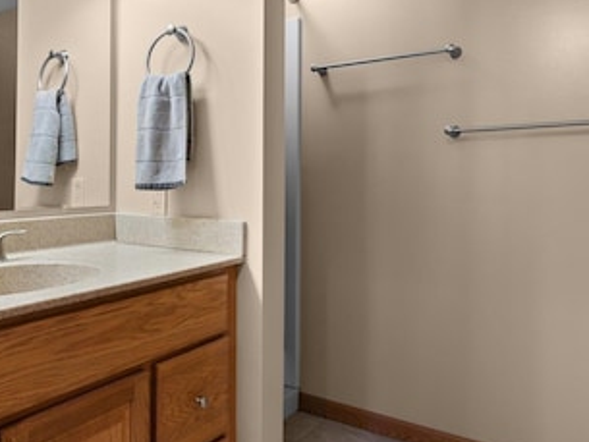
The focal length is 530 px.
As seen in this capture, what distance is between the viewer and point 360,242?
7.74 feet

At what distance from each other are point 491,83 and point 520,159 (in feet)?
1.00

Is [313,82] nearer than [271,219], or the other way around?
[271,219]

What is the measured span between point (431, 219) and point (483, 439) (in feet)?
2.88

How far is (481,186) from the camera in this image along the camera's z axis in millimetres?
2083

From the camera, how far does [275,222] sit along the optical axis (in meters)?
1.58

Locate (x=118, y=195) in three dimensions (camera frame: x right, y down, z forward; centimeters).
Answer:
(-63, -9, 185)

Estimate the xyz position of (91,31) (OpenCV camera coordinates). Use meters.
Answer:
(-0.71, -0.66, 1.75)

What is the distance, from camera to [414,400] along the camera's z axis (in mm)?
2305

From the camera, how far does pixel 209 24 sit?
5.14 feet

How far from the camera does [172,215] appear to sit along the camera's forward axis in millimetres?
1696

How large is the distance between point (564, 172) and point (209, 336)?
138 cm

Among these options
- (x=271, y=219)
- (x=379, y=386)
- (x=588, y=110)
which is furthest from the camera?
(x=379, y=386)

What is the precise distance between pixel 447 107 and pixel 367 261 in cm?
73

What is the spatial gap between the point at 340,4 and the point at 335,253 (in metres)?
1.12

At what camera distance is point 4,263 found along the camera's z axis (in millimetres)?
1407

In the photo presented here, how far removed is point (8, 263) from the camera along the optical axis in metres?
1.41

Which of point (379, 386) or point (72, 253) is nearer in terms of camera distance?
point (72, 253)

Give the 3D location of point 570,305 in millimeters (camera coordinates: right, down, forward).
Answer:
(977, 295, 1971)

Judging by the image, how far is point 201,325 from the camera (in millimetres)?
1409

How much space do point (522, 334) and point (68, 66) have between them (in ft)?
6.23

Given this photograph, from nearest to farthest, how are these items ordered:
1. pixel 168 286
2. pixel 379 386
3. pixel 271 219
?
pixel 168 286 < pixel 271 219 < pixel 379 386

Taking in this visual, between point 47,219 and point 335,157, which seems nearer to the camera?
point 47,219
